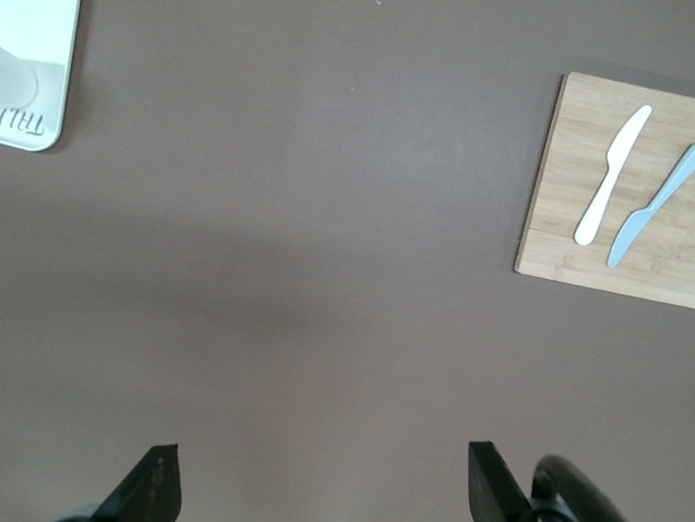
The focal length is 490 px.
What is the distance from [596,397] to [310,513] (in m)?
0.411

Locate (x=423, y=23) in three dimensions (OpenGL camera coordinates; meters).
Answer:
(0.087, 0.271, -0.560)

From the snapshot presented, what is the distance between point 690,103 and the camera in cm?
56.3

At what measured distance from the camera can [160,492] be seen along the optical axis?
13.3 cm

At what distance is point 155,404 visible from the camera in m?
0.631

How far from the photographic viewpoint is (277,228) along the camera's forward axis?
0.596 meters

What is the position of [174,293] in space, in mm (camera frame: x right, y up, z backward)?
(-215, -40, -609)

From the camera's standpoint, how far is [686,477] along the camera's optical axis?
64.3 cm

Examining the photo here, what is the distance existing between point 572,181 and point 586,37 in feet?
0.541

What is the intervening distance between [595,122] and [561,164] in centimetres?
6.1

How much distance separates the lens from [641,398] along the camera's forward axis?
62.7 cm

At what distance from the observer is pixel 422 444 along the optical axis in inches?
25.13

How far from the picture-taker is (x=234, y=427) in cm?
63.6

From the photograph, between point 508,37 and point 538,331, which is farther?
point 538,331

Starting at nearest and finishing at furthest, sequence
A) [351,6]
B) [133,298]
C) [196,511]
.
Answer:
1. [351,6]
2. [133,298]
3. [196,511]

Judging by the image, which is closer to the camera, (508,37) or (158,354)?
(508,37)

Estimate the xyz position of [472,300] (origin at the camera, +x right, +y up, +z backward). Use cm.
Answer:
(15.6, -5.0, -60.9)

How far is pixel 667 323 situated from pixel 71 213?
755 mm

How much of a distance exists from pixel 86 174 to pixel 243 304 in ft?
0.794

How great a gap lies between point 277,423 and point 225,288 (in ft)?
0.623

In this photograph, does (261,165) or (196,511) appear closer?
(261,165)

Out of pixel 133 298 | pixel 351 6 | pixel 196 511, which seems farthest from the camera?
pixel 196 511

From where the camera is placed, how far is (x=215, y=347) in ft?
2.032
